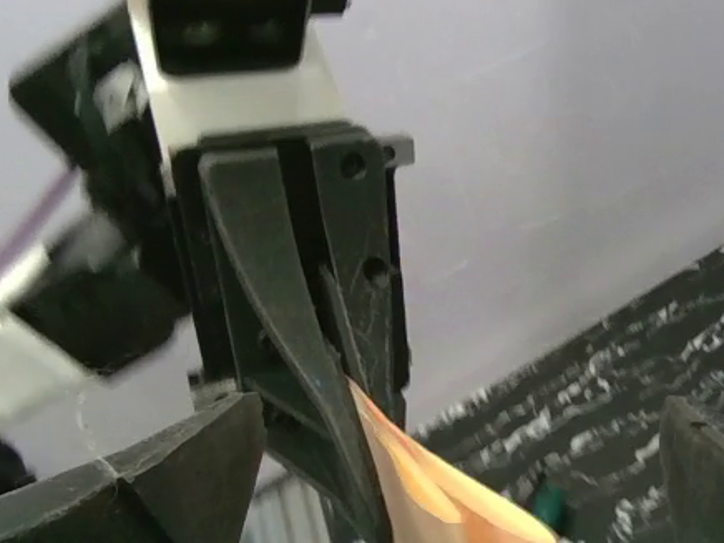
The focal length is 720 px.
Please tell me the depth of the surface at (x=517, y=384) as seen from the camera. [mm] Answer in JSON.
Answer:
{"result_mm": 835}
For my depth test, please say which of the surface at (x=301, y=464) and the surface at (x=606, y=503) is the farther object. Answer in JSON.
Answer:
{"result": "surface at (x=606, y=503)"}
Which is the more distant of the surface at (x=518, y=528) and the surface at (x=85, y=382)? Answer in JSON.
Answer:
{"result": "surface at (x=85, y=382)"}
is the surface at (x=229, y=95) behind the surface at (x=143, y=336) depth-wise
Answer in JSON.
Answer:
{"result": false}
